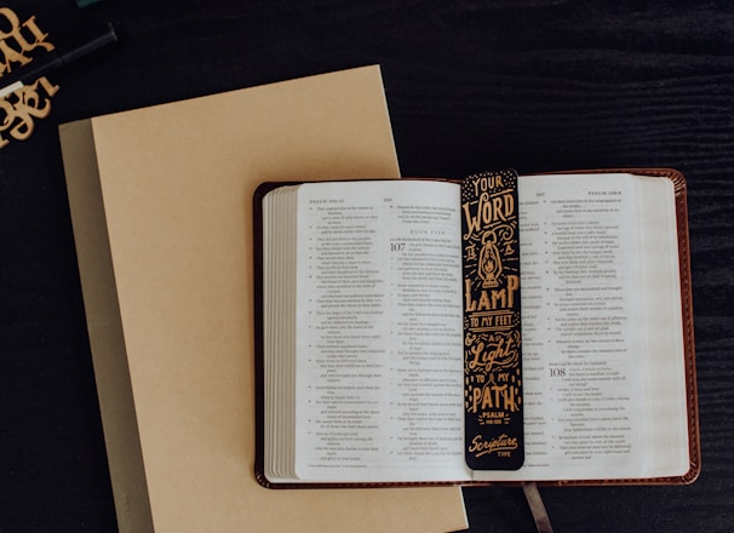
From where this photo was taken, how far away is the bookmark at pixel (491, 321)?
64.8 centimeters
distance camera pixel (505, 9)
69.6 centimeters
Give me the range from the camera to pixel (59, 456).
68.3 centimeters
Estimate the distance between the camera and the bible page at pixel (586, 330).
64.7 centimeters
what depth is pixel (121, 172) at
68.2 centimeters
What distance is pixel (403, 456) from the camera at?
64.7 centimeters
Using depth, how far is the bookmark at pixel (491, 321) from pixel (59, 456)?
25.4 centimeters
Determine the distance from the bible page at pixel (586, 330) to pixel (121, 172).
27.2 centimeters
